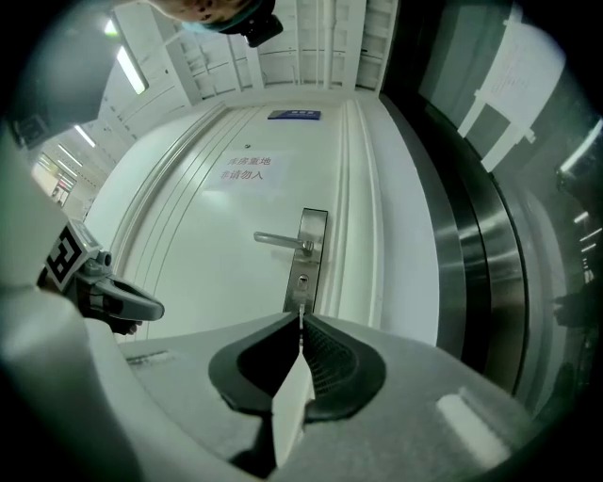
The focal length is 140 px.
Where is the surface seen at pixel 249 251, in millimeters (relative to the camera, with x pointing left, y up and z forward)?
(141, -30, 366)

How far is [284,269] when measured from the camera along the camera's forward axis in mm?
343

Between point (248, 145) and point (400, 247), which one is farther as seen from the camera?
point (248, 145)

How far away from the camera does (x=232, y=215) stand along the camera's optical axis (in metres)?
0.41

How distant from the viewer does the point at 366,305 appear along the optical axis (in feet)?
0.84

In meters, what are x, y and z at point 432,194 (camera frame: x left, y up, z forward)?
(-0.412, 0.147, 0.347)

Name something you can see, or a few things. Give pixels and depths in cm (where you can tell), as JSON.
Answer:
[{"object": "small silver key", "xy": [301, 309]}, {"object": "keyhole", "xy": [301, 280], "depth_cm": 32.4}, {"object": "brushed-steel lock plate", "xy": [313, 237]}]

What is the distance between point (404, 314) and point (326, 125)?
2.673ft

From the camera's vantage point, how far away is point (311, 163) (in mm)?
478

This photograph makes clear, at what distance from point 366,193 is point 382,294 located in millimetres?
259

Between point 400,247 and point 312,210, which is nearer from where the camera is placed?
point 400,247

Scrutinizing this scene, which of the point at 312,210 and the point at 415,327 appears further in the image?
the point at 312,210

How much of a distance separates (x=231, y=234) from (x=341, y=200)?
1.073 ft

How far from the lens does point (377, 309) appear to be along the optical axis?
24.9cm

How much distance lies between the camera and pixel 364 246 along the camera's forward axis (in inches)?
12.10

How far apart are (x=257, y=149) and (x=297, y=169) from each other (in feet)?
0.76

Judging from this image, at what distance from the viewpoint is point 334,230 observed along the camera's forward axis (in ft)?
1.21

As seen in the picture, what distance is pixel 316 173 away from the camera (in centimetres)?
45.7
